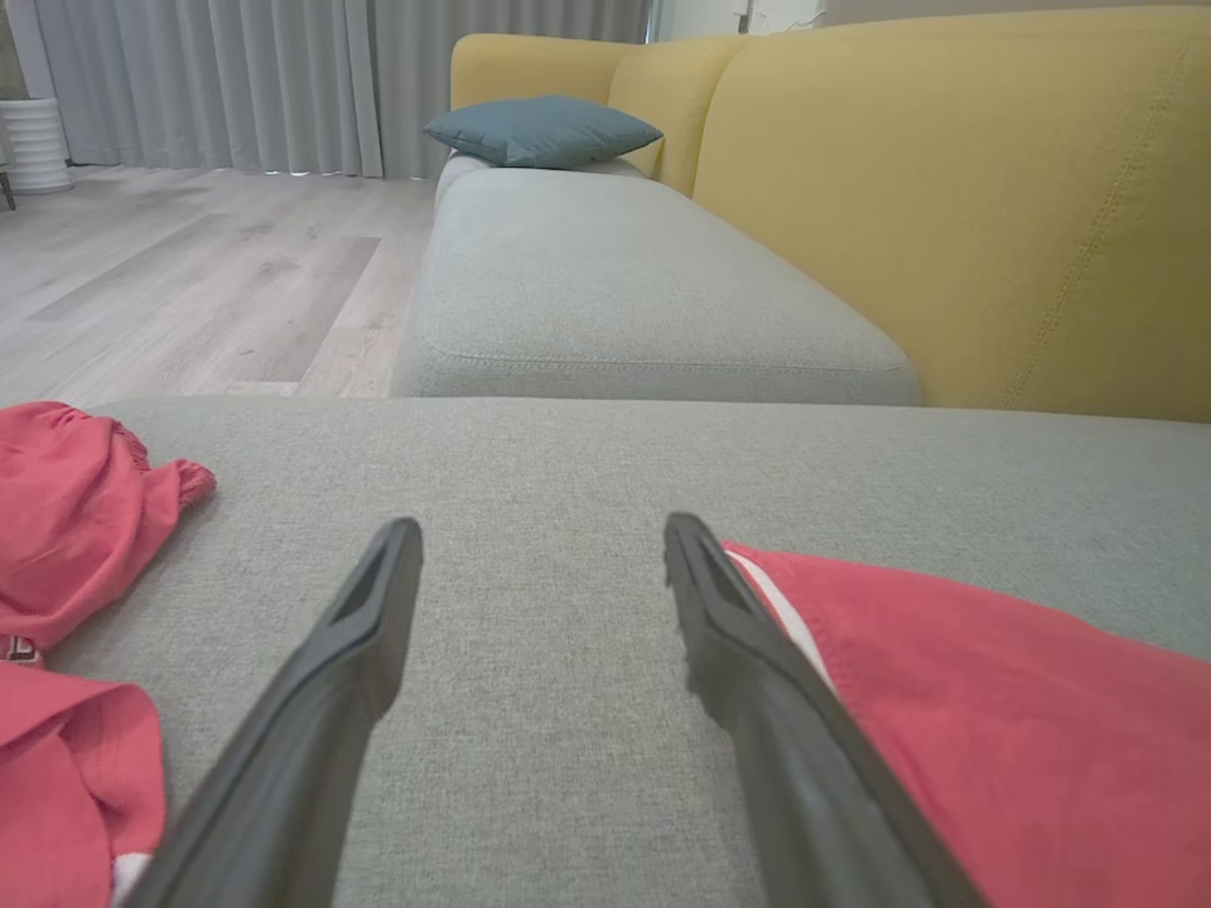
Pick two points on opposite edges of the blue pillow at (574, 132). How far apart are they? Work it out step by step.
Real span ≈ 65.1 cm
Opposite edges: (424, 132), (660, 132)
Apparent span = 660 - 424 = 236 px
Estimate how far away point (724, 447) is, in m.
0.381
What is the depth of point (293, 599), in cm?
25.3
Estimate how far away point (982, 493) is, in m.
0.343
